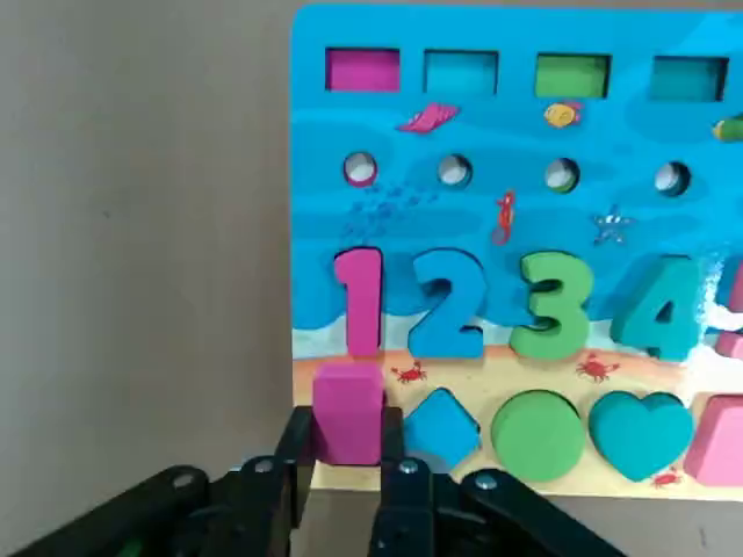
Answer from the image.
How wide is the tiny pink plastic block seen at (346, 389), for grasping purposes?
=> roughly 2.2 centimeters
